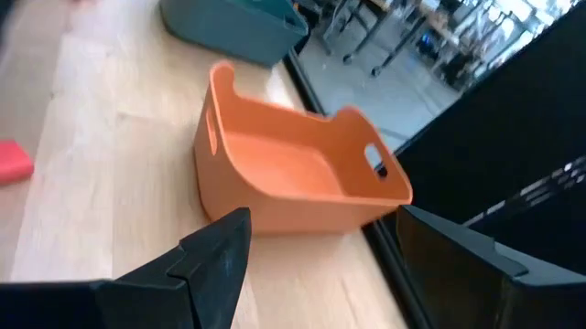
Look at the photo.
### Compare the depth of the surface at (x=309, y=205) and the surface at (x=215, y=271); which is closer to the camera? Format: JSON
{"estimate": "surface at (x=215, y=271)"}

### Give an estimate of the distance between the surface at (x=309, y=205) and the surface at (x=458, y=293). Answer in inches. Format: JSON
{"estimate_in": 6}

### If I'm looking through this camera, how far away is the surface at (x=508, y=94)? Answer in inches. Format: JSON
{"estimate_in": 44}

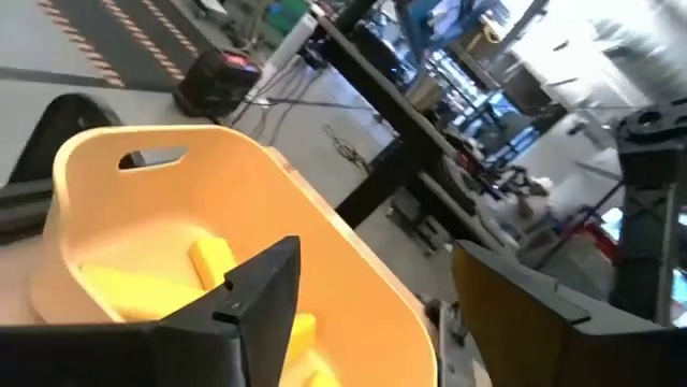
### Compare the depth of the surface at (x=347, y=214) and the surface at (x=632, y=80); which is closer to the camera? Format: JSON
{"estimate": "surface at (x=347, y=214)"}

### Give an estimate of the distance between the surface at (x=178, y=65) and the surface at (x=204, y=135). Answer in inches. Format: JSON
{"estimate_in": 101}

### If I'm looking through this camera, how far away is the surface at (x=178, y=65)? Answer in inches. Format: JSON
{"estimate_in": 94}

